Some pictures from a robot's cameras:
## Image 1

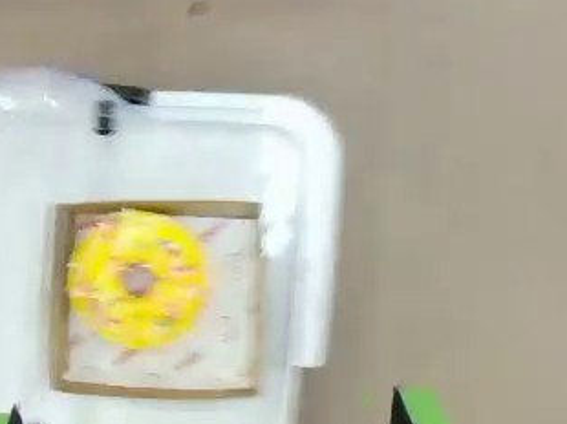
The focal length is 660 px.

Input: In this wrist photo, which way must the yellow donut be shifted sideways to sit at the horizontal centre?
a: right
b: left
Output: a
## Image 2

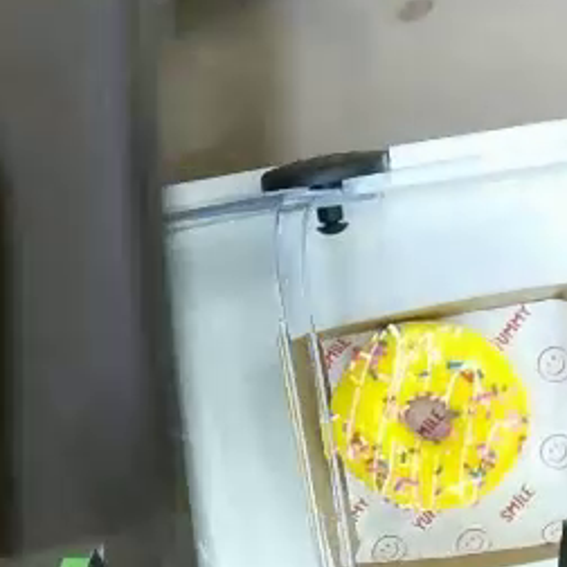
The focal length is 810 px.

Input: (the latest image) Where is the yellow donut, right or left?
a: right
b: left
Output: a
